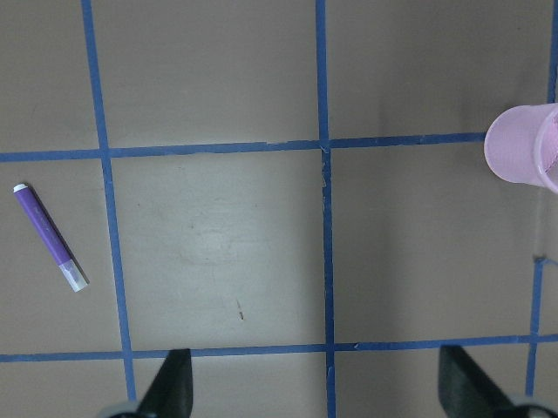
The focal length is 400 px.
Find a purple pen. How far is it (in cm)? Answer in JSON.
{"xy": [28, 200], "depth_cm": 44.1}
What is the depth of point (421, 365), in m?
0.48
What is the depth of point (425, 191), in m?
0.45
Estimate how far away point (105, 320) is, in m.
0.47
